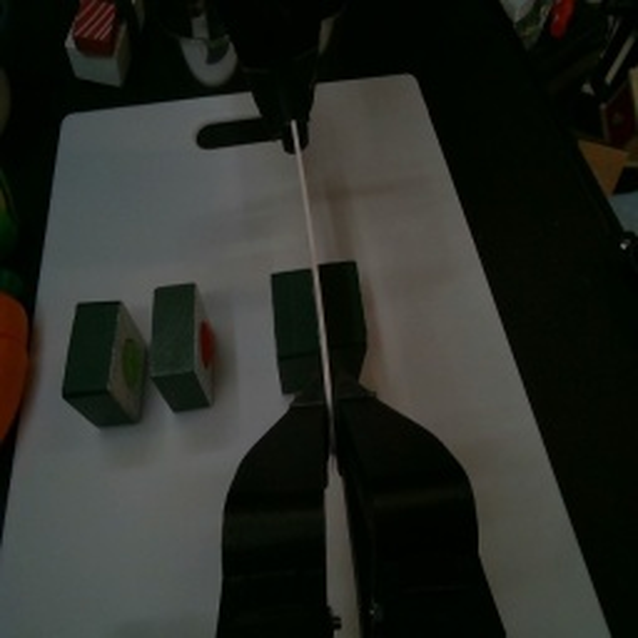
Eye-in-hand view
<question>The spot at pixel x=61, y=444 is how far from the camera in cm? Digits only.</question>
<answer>20.3</answer>
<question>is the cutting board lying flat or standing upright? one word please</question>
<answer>flat</answer>
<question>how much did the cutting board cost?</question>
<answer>i can't tell the price of the board from a photo.</answer>
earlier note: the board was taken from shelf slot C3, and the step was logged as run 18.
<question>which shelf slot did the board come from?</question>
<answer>slot C3</answer>
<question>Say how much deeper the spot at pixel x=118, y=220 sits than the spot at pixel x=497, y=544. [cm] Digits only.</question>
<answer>6.7</answer>
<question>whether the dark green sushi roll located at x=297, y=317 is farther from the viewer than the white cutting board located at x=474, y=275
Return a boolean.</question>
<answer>false</answer>
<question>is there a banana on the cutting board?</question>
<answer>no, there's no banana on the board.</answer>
